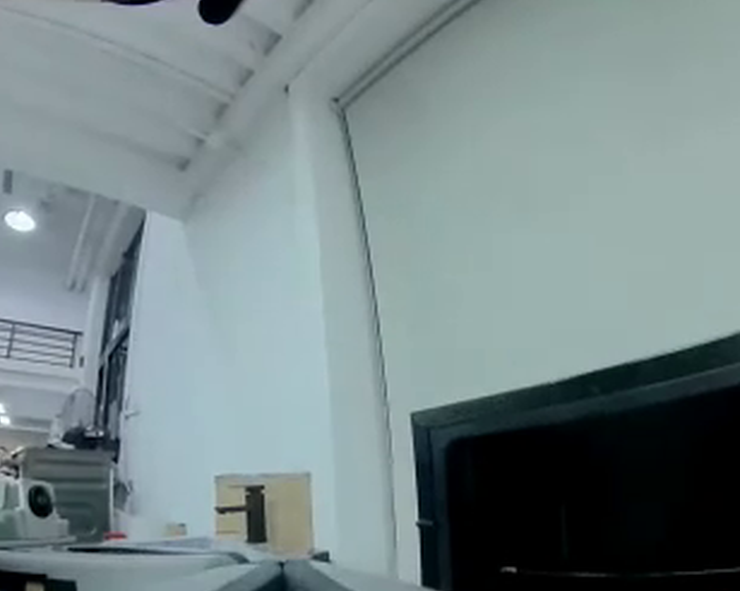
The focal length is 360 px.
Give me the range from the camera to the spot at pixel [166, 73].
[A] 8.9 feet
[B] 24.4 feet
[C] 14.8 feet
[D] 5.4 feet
D
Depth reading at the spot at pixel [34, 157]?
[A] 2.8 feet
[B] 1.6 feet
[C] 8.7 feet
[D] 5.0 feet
D
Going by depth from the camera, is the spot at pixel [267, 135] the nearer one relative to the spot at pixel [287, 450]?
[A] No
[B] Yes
A
